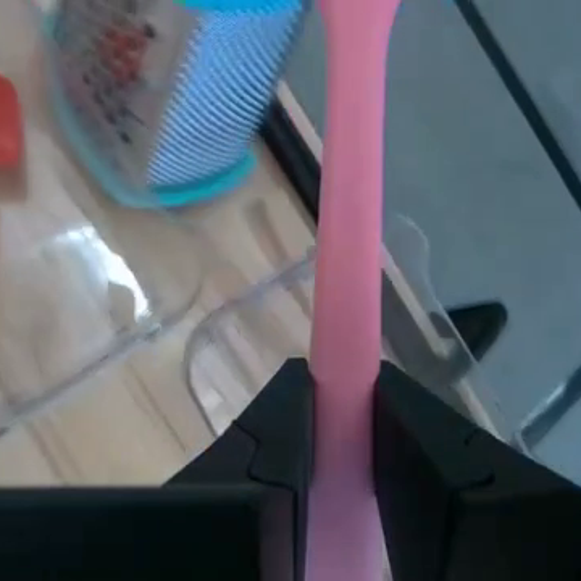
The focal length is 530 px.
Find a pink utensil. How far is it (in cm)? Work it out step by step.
Position in the image: (347, 242)
Opposite edges: (315, 289), (380, 291)
Span in the image = sqrt((380 - 315)^2 + (291 - 289)^2) = 65 px
Real span: about 1.2 cm
Distance from the camera = focal length * real span / span in the image = 530 * 1.2 / 65 = 9.8 cm
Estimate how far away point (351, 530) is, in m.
0.090
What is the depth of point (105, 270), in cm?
35.2
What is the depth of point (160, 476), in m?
0.341
